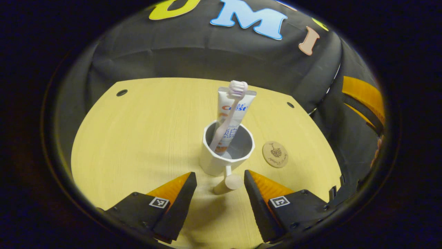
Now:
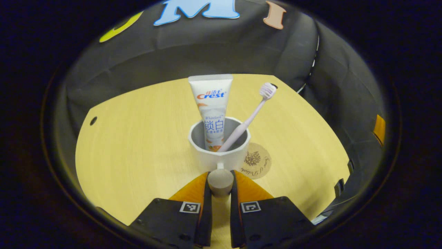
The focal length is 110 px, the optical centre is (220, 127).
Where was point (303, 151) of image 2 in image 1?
[308, 157]
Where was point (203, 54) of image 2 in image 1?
[243, 65]
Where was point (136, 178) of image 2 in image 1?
[176, 155]
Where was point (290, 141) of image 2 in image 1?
[300, 148]
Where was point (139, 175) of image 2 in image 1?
[180, 153]
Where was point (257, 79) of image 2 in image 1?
[279, 96]
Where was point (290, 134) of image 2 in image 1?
[300, 143]
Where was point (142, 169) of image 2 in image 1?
[185, 148]
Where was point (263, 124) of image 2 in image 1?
[284, 132]
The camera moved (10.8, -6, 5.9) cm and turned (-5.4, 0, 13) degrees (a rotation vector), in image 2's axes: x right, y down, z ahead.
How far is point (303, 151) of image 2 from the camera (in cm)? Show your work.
Same point in image 1: (308, 157)
Lens distortion: too large to triangulate
Depth by eye ~ 26.4 cm
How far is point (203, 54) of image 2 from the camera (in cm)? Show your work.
Same point in image 1: (243, 65)
Lens distortion: too large to triangulate
Depth by eye ~ 39.4 cm
